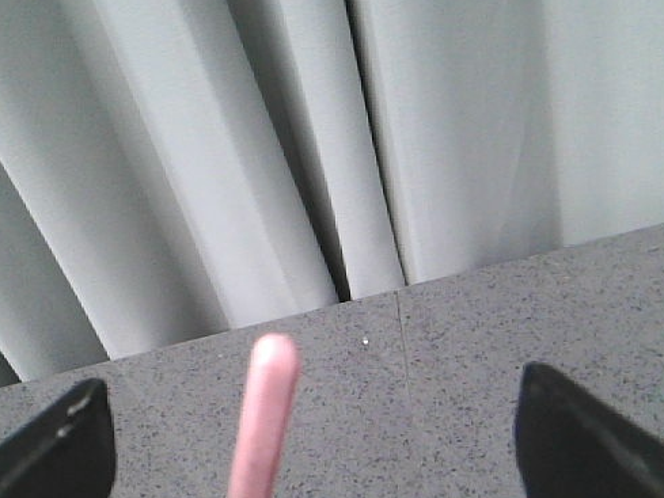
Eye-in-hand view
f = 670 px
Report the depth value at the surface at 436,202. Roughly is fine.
about 18 in
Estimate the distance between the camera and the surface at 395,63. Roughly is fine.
about 16 in
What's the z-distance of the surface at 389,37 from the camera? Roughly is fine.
about 16 in
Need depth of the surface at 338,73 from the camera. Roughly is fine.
about 16 in
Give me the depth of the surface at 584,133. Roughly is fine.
about 18 in
